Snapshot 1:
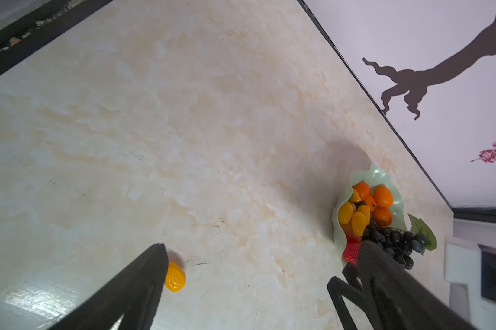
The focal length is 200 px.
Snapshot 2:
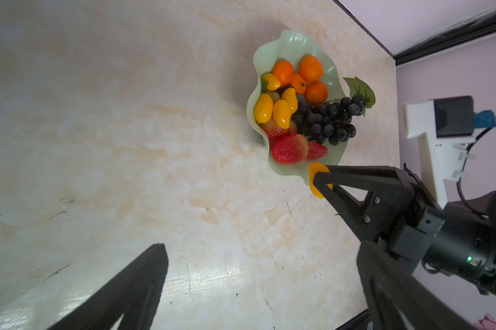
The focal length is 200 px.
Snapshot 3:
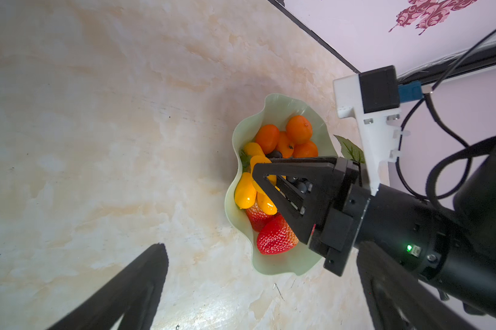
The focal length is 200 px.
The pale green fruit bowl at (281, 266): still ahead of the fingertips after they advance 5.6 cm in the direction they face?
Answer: yes
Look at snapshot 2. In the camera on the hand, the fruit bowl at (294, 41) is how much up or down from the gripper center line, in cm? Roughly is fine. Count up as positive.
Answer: 7
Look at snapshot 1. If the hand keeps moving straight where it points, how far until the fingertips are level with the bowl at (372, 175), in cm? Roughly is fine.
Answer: 30
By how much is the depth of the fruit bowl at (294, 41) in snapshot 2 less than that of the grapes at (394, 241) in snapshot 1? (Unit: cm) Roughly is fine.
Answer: 8
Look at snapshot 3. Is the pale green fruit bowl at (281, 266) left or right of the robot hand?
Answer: right
